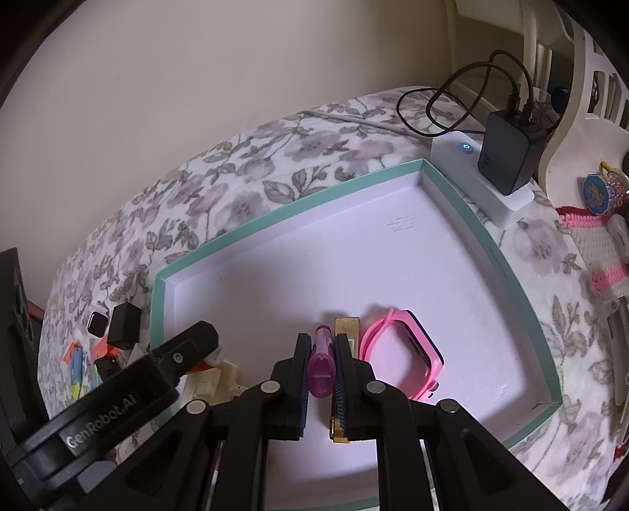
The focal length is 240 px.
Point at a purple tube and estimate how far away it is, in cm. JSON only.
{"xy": [320, 374], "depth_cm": 9.9}
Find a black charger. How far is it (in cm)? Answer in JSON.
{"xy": [507, 157], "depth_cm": 12.6}
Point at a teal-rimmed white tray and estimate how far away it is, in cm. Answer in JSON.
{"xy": [507, 271], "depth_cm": 13.2}
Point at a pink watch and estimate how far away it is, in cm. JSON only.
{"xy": [401, 354], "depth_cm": 15.3}
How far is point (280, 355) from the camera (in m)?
0.174
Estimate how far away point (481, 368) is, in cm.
13.1
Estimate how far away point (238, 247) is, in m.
0.220
